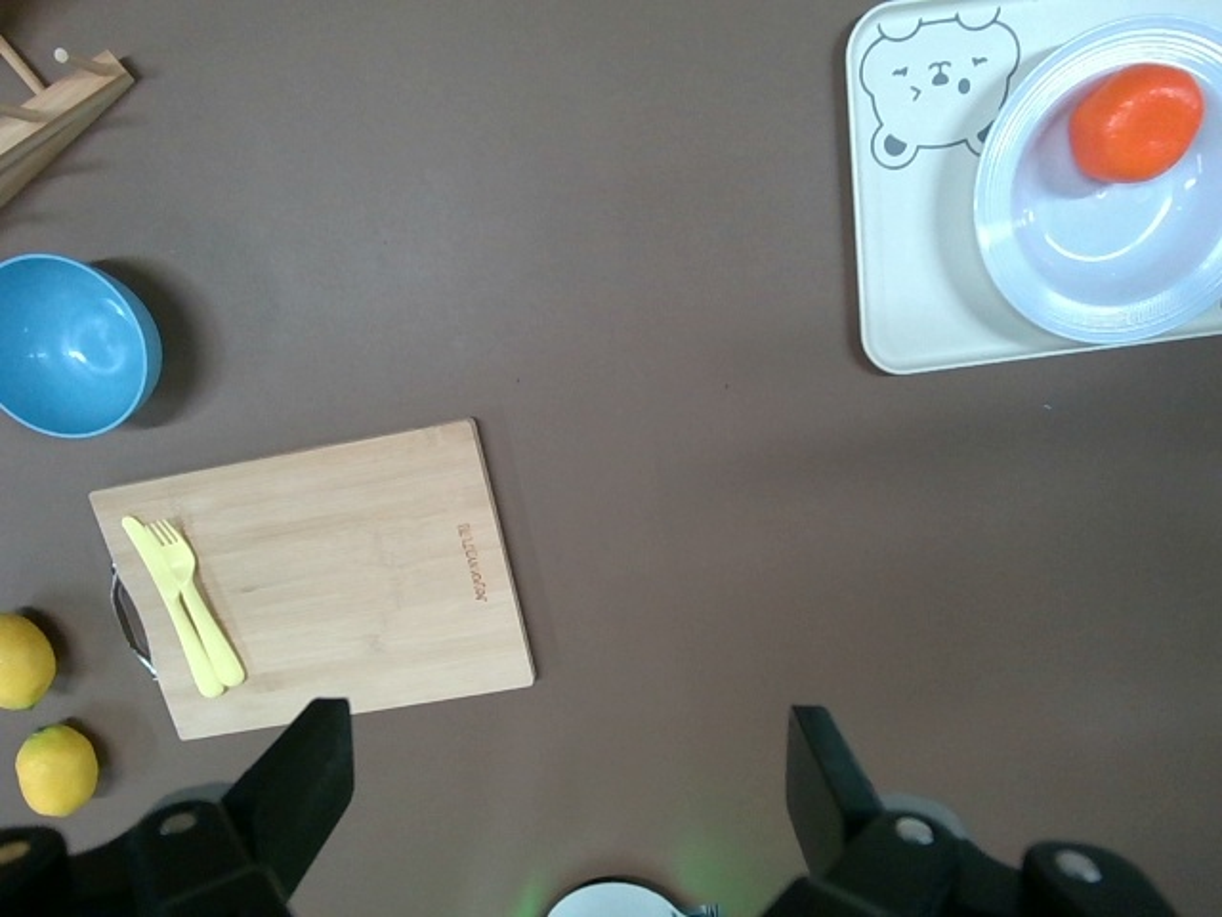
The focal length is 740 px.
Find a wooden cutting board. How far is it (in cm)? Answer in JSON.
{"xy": [354, 577], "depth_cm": 62.6}
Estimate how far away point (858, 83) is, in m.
0.540
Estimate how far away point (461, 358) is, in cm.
59.4
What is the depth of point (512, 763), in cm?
67.9
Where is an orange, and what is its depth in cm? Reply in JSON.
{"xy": [1138, 119], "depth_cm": 50.2}
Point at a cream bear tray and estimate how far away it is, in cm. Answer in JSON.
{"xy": [936, 65], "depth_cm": 53.6}
